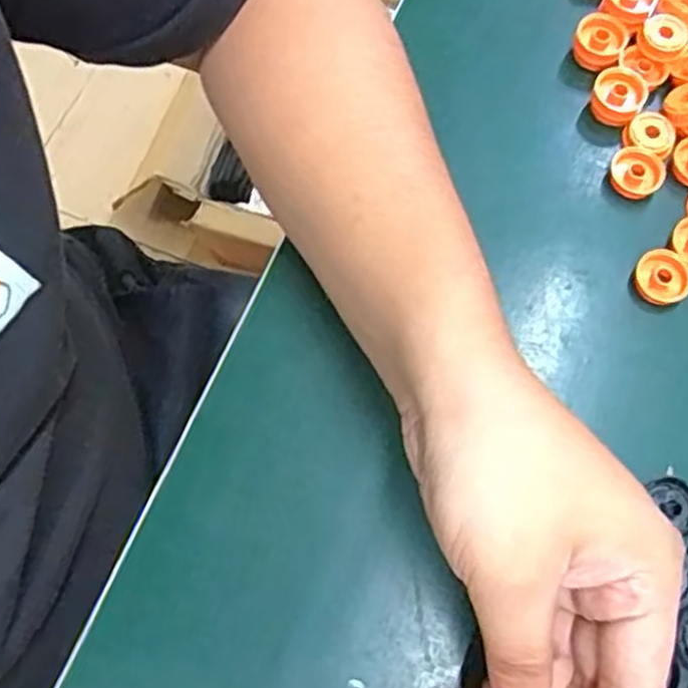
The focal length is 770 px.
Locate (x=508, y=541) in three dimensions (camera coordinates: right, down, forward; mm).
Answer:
(48, 57, 223)

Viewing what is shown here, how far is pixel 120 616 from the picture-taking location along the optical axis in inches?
12.59

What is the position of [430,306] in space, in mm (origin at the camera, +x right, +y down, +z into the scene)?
(29, -13, 253)

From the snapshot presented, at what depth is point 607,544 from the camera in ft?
0.743

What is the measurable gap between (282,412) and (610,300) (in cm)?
15.9

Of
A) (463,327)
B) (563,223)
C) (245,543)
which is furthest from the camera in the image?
(563,223)

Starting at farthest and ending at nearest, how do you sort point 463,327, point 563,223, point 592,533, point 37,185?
point 563,223
point 37,185
point 463,327
point 592,533

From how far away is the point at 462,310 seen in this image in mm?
254

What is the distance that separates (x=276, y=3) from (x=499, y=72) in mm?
142

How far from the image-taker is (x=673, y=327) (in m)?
0.343

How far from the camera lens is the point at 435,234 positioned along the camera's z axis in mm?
272

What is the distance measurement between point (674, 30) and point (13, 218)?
0.319m

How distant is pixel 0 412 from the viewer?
324 millimetres

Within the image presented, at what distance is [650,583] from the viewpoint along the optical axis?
8.96 inches

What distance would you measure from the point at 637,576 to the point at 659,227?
0.618 feet

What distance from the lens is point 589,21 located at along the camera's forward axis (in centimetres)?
37.2

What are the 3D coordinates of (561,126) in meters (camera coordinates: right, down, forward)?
(0.112, -0.112, 0.380)

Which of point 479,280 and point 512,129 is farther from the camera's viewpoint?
point 512,129

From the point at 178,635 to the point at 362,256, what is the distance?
6.58 inches

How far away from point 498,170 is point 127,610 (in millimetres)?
257

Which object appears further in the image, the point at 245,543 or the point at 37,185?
the point at 245,543

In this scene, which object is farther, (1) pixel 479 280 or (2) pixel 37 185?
(2) pixel 37 185

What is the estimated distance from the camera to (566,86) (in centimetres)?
39.2
